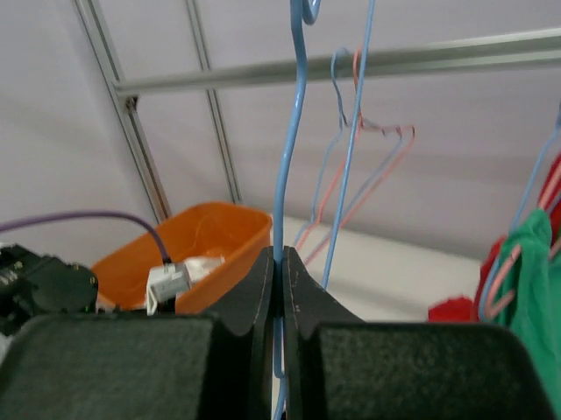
Is it the case that point x=353, y=73 is closer to the camera than point x=68, y=61?
Yes.
For this image, determine the depth of point x=124, y=232.
0.948 m.
Depth ordering question: point x=323, y=124 in front of point x=294, y=228 relative to the camera?
Yes.
closer one? point x=450, y=45 / point x=123, y=303
Point x=450, y=45.
Any idea how far point x=124, y=232 is from point x=123, y=303?
0.233 m.
